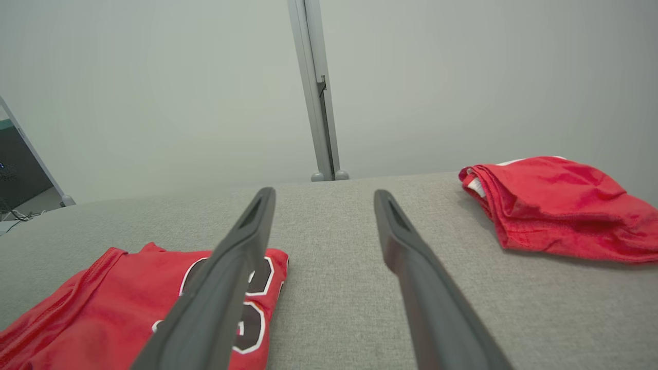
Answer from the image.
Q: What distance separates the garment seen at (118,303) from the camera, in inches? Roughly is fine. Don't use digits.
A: eight inches
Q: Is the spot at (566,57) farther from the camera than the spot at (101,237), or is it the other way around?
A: the spot at (566,57)
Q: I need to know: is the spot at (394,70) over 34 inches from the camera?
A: no
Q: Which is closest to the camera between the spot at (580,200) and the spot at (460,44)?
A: the spot at (580,200)
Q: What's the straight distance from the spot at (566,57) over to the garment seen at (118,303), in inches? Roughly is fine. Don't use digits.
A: thirty-four inches
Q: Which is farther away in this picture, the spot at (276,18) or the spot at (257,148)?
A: the spot at (257,148)
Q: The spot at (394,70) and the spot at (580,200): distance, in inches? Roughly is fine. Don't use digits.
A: eighteen inches
